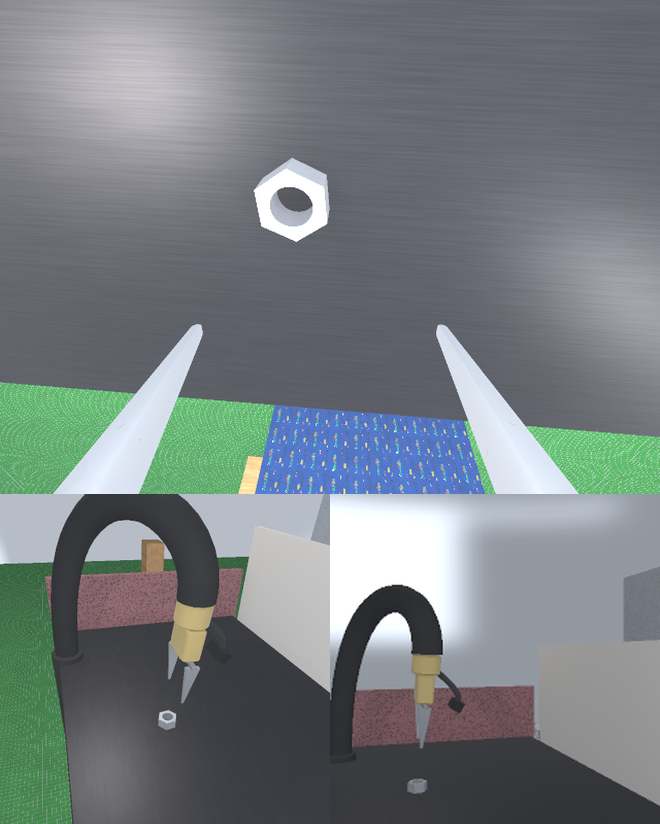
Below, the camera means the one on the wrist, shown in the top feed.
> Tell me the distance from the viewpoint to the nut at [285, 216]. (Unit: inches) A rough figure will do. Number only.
8
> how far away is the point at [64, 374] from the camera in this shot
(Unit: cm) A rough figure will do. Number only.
31
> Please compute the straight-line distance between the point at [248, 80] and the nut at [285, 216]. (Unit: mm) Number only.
75
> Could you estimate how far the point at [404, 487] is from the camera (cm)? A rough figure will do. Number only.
126
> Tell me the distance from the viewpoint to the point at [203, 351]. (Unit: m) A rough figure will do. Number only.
0.28
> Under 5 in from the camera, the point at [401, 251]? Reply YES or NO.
NO
